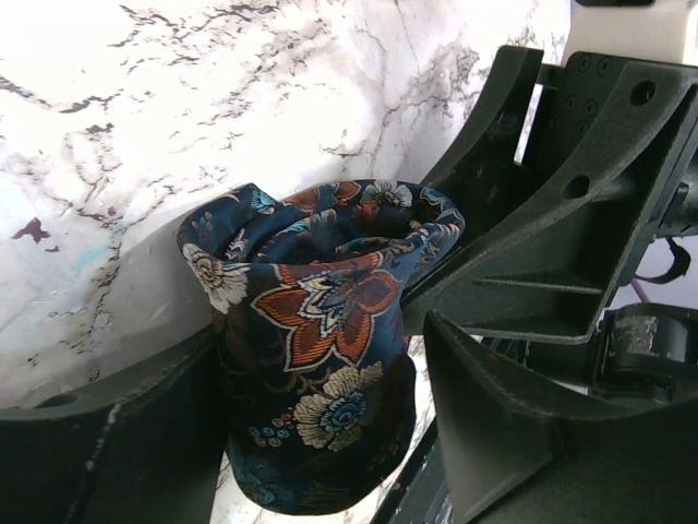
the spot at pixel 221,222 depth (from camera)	13.3 cm.
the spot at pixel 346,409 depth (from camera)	11.6 cm.
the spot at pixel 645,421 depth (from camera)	4.2 cm.
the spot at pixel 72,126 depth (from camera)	10.6 cm.
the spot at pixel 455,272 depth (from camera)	14.5 cm.
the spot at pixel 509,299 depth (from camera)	16.2 cm.
